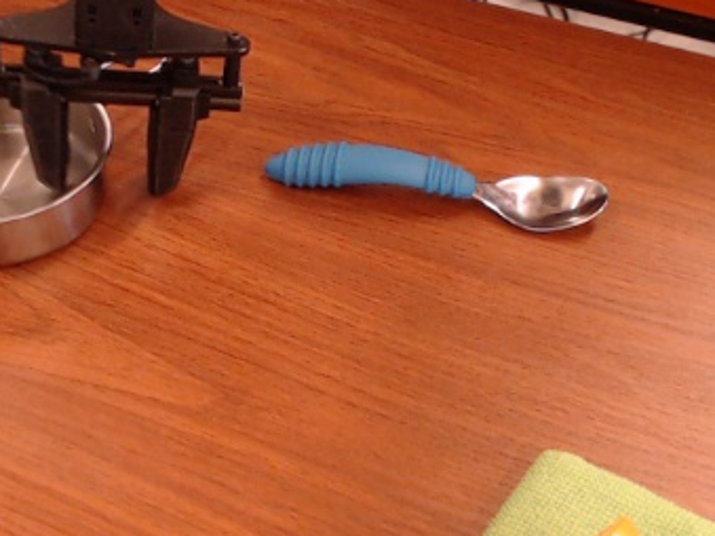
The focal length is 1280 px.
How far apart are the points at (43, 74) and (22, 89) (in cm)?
1.4
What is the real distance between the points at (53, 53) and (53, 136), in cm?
3.3
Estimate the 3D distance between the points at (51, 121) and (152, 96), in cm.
4.0
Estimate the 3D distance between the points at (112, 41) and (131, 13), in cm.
1.4
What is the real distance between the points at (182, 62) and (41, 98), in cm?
5.6
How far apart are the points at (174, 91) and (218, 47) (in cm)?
2.4
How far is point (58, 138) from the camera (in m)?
0.50
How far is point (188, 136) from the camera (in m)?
0.50
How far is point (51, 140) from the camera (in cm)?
49.7
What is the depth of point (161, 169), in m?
0.51
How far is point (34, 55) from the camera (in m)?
0.48
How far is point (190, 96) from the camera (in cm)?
48.7
